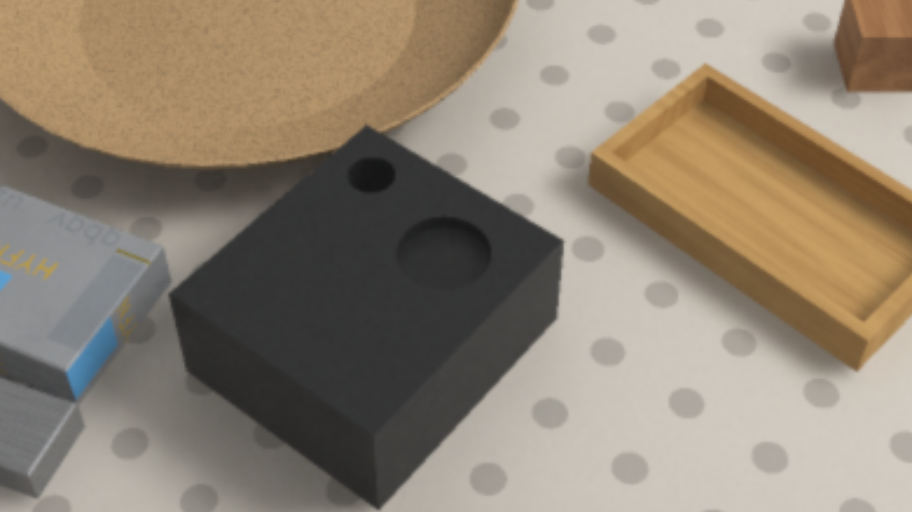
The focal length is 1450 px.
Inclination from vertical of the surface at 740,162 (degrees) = 90°
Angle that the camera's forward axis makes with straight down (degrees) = 39°
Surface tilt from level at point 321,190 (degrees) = 0°
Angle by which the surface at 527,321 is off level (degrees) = 90°
